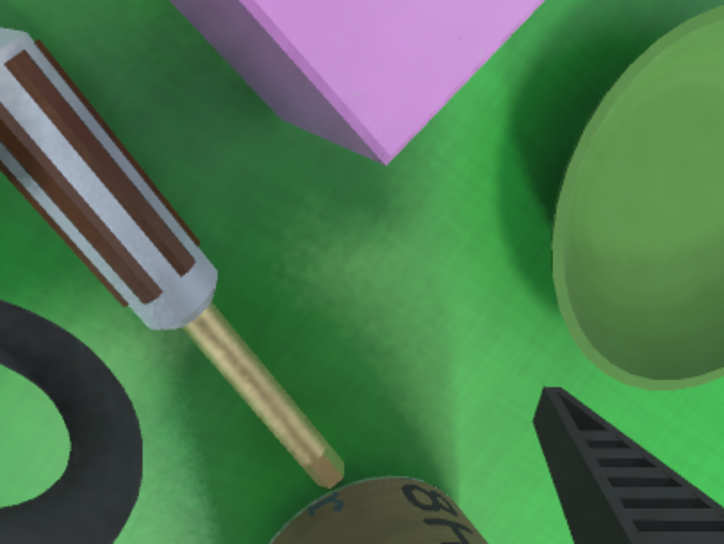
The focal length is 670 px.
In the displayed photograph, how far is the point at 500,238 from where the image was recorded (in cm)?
17.5

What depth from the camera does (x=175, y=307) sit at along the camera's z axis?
0.126 meters

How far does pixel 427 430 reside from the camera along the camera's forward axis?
0.187 metres

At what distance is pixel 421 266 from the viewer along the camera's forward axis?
0.168 meters

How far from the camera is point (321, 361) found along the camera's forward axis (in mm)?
166

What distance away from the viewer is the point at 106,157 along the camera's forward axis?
0.112 meters

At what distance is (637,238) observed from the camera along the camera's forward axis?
188mm

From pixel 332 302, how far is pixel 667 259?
3.82 inches

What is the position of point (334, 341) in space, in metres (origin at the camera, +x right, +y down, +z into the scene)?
(-0.007, 0.017, 0.165)

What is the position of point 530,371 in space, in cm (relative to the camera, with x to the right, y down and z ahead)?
(4.6, 2.7, 19.5)

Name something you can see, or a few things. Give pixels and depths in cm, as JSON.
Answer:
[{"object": "bowl", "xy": [707, 197], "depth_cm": 19.3}, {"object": "screwdriver", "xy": [111, 216], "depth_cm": 11.5}]

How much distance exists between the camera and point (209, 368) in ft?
0.505

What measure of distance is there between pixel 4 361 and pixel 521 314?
0.129 meters
